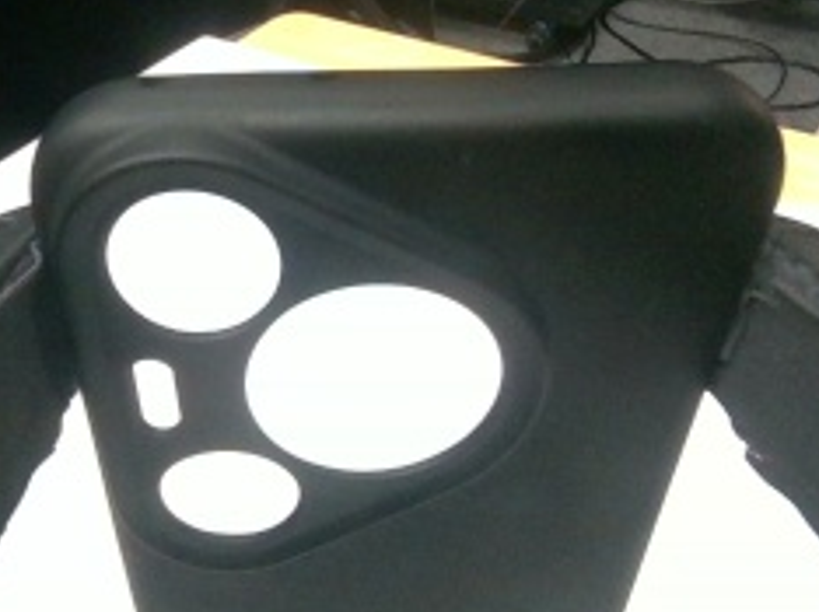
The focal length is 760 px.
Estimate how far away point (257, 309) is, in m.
0.079
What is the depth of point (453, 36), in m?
1.726
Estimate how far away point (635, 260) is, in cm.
7.8
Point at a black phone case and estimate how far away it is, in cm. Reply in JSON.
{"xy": [544, 194], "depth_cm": 7.4}
